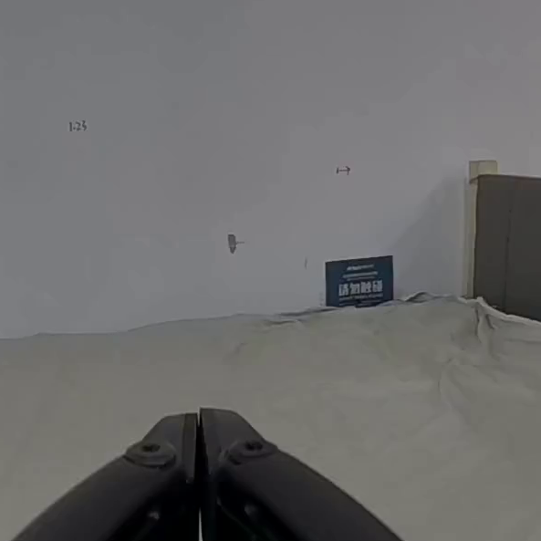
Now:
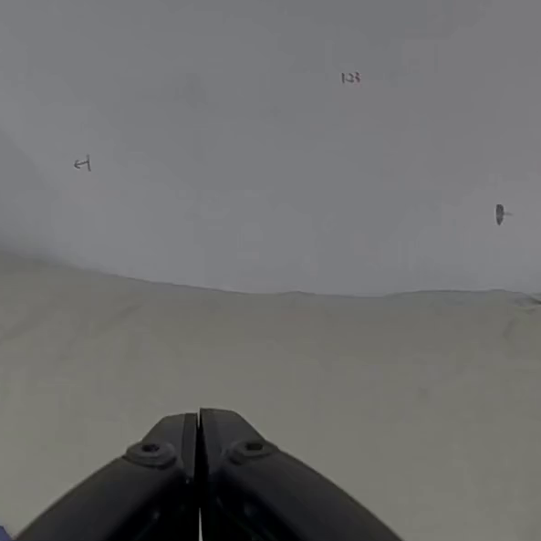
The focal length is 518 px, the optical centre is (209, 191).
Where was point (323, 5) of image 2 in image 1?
[51, 59]
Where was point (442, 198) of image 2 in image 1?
[172, 233]
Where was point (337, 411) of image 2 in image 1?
[45, 442]
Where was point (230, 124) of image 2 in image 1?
out of view
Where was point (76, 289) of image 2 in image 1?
out of view
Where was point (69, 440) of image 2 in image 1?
out of view
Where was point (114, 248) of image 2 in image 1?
out of view
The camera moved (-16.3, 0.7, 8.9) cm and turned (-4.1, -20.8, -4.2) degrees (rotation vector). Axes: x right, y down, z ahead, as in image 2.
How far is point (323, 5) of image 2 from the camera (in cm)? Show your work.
Same point in image 1: (51, 59)
Lens distortion: too large to triangulate
Depth ~ 106.2 cm
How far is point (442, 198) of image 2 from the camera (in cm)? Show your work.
Same point in image 1: (172, 233)
Lens distortion: too large to triangulate
Depth ~ 104.4 cm
